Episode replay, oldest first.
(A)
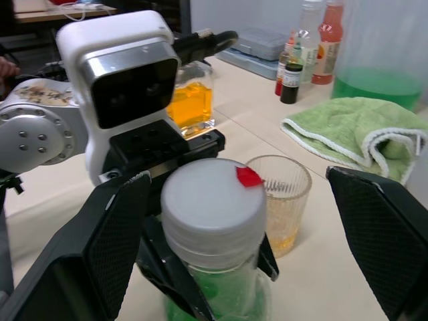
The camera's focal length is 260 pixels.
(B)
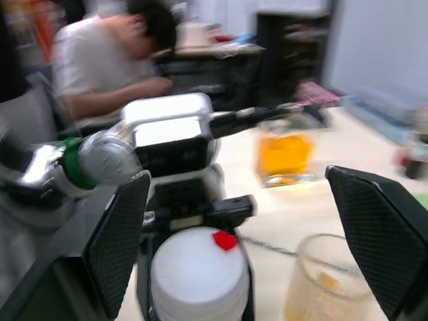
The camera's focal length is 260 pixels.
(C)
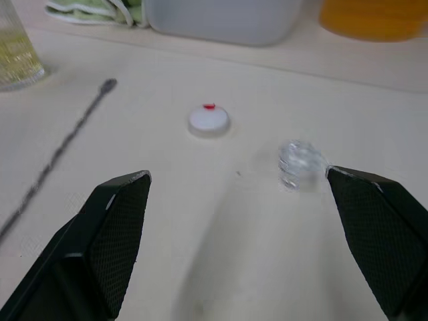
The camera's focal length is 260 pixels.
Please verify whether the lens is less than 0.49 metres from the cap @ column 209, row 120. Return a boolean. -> true
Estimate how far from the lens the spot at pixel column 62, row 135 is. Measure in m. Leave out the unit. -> 0.247
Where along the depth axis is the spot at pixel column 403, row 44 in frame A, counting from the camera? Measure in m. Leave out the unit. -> 0.459
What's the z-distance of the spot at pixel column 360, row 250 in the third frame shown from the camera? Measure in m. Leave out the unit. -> 0.080
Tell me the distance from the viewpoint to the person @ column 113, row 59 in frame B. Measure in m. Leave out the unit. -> 0.913
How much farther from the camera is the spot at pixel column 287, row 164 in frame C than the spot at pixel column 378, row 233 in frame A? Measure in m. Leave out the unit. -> 0.132
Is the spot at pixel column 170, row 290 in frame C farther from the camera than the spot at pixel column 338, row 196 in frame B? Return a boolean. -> true
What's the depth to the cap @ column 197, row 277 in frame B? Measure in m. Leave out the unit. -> 0.107
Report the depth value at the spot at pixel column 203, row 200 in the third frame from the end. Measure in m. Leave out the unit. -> 0.092
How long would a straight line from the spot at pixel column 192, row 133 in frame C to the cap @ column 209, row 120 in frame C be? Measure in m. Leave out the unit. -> 0.020
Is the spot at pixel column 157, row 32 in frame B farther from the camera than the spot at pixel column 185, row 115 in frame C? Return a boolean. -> true
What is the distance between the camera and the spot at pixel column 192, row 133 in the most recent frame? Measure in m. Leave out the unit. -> 0.249
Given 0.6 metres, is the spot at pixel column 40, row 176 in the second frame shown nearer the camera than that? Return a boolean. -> true
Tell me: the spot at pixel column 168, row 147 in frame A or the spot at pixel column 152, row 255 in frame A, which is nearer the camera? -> spot at pixel column 152, row 255 in frame A
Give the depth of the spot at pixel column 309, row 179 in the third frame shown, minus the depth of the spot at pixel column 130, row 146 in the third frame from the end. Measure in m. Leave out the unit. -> 0.059
